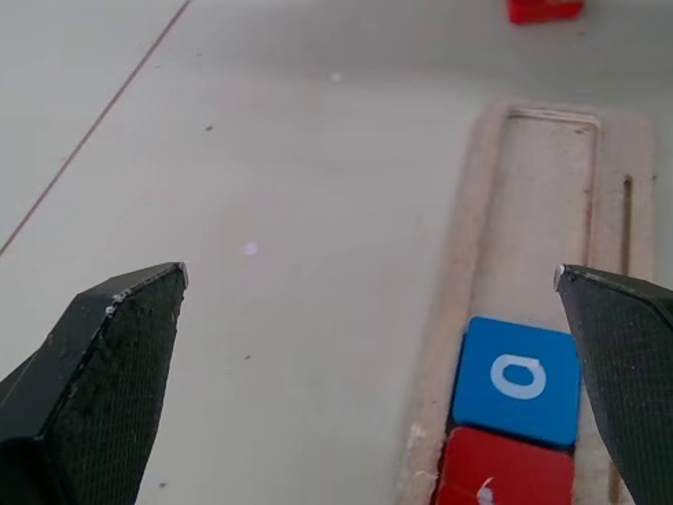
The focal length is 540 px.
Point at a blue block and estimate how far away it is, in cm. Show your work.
Pixel: (517, 389)
Edges: (459, 369), (578, 392)
Apparent size = √((578 − 459)² + (392 − 369)²) = 121 px
Actual size ≈ 3.1 cm
Distance from the camera = focal length × actual size ÷ apparent size = 540 × 3.1 ÷ 121 = 13.8 cm
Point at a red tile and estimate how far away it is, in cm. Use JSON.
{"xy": [504, 496], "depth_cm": 13.2}
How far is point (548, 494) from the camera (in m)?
0.13
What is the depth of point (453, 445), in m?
0.14
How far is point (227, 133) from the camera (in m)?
0.23
